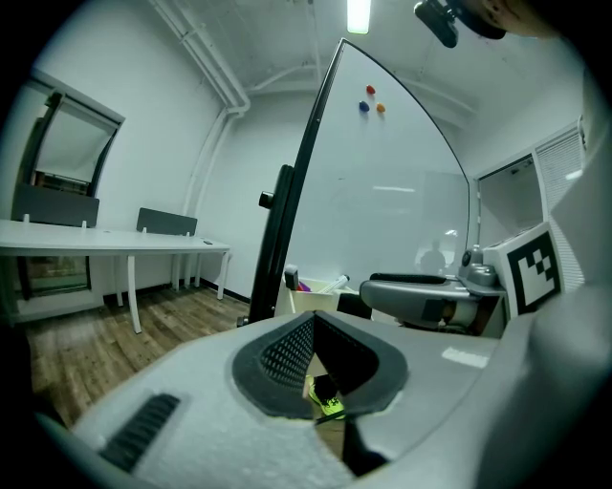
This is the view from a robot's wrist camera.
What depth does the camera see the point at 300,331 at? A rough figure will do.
9 centimetres

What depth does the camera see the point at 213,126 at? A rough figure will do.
148 centimetres

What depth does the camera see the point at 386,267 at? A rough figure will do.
31 centimetres

